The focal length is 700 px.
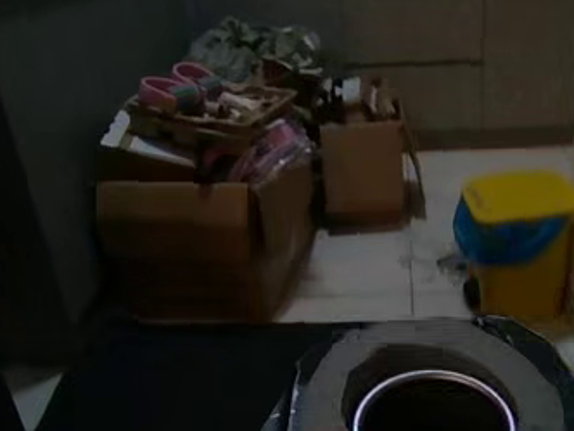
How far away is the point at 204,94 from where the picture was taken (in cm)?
172.8

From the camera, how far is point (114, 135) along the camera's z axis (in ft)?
5.433

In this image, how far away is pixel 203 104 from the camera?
171.1 centimetres

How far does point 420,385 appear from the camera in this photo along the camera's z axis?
73mm

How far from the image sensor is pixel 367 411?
0.239 ft

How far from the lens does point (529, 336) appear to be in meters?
0.084

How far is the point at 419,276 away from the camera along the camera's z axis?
5.731ft

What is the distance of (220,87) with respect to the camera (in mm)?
1779
